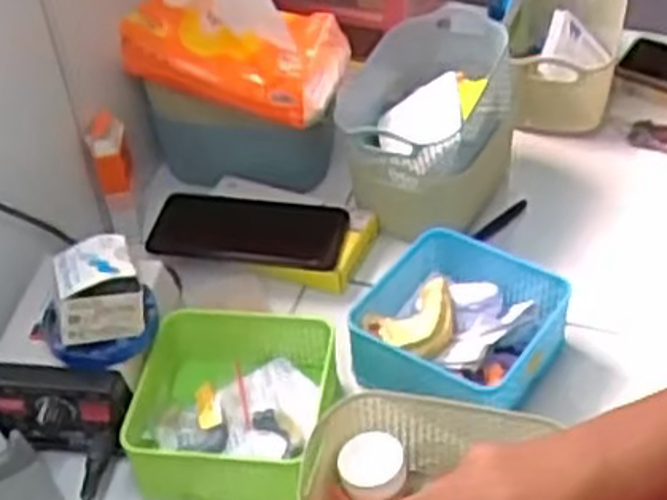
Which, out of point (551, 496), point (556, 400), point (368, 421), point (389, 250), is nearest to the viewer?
point (551, 496)

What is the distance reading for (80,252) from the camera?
0.690m

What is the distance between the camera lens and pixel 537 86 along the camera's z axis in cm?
92.4

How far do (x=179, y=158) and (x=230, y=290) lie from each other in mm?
190

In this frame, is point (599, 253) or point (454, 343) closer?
point (454, 343)

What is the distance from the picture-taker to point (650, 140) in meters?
0.975

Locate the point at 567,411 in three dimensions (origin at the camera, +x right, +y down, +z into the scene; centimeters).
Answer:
(17.1, 11.8, 73.8)

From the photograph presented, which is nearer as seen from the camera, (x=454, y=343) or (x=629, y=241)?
(x=454, y=343)

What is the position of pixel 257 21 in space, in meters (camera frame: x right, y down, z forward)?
(-0.059, -0.178, 0.803)

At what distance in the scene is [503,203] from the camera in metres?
0.910

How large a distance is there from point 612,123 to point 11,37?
551 millimetres

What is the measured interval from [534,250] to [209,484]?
386 millimetres

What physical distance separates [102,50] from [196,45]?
96 millimetres

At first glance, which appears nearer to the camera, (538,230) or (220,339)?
(220,339)

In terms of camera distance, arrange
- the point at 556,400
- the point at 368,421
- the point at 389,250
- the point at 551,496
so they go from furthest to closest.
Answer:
the point at 389,250 > the point at 556,400 > the point at 368,421 > the point at 551,496

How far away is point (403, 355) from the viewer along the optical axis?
714 mm

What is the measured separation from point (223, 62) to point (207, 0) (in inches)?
1.94

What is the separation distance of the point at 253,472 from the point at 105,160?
1.024 feet

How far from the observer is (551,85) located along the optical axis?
3.046ft

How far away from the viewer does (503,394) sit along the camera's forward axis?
696 millimetres

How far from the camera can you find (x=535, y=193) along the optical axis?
35.98 inches

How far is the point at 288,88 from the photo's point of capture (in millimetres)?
798

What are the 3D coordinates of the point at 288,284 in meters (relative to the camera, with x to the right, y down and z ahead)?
(-0.036, 0.028, 0.833)
